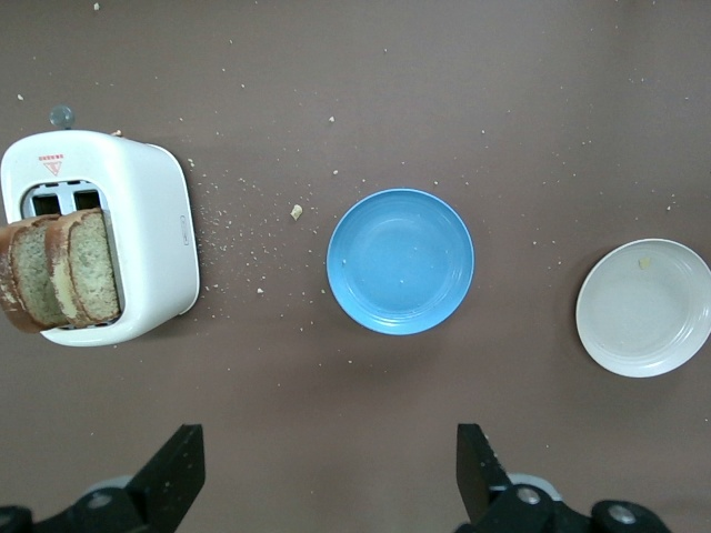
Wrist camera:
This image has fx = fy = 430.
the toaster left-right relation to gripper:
left
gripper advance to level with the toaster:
0.271 metres
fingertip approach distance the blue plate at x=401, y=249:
0.434 metres
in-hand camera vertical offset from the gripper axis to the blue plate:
0.054 metres up
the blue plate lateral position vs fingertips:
0.068 metres to the right
